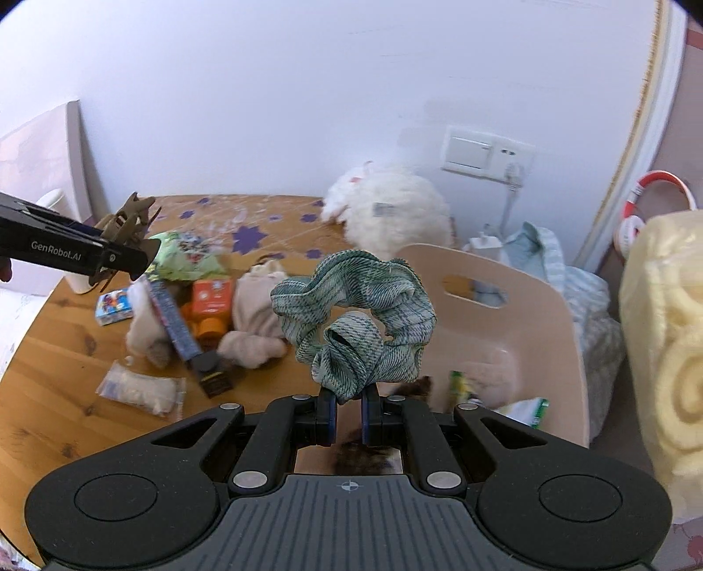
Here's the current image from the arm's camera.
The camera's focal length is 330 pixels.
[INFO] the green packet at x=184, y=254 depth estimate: 392 mm.
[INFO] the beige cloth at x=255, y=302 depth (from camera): 348 mm.
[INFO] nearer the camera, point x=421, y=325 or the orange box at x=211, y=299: Point x=421, y=325.
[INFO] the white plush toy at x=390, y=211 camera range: 404 mm.
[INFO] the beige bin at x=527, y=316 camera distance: 339 mm.
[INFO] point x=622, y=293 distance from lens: 340 mm.
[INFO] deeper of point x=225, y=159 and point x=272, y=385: Point x=225, y=159.
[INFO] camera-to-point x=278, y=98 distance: 486 mm.
